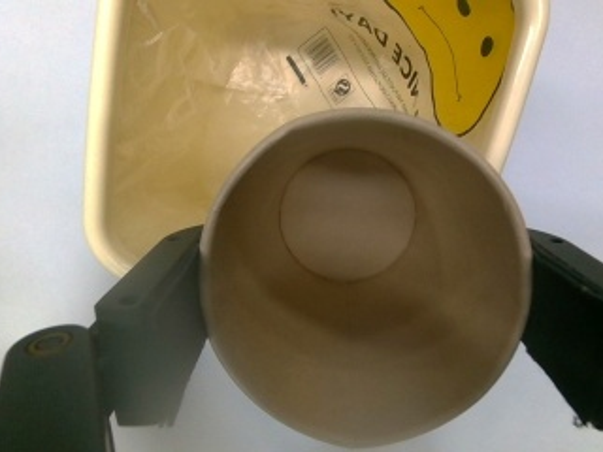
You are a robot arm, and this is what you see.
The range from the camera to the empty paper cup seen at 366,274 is 16.4 cm.
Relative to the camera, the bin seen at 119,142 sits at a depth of 17.3 cm.
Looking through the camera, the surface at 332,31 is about 27.0 cm away.
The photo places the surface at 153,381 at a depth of 6.8 cm.
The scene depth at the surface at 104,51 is 15.1 cm.
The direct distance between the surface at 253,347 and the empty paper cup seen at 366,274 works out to 7.8 cm.
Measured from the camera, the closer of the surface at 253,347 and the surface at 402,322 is the surface at 253,347.
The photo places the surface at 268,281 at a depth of 13.0 cm.
